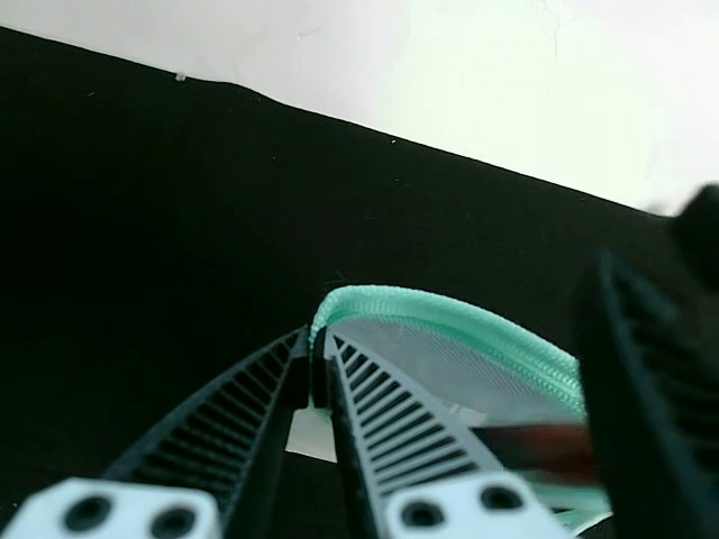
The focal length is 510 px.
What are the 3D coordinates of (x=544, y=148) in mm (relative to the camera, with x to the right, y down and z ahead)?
(116, -74, 318)

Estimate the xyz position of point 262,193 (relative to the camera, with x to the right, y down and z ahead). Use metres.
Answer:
(-0.054, -0.041, 0.283)

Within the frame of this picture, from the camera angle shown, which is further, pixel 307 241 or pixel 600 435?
pixel 307 241

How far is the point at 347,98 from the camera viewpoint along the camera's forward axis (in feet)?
1.018

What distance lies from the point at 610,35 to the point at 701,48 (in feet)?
0.223

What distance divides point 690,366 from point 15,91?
32.7 cm

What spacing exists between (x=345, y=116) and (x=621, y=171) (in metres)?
0.177

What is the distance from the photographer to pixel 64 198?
10.46 inches

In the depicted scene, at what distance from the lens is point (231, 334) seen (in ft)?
0.855

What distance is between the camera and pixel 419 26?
0.329 metres

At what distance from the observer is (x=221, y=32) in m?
0.308

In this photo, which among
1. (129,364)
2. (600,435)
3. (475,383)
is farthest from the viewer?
(129,364)

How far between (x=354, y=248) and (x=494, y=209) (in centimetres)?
8.8

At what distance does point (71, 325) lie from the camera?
9.85 inches

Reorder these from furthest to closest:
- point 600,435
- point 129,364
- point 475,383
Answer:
point 129,364
point 475,383
point 600,435

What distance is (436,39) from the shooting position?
12.93 inches

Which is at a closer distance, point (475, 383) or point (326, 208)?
point (475, 383)

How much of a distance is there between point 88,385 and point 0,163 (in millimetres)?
126

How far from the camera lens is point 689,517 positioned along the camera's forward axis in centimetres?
7.4

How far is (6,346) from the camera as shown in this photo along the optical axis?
0.798ft

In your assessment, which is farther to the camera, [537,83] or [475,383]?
[537,83]

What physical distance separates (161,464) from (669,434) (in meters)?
0.086

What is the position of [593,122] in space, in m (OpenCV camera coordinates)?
(0.151, -0.093, 0.327)
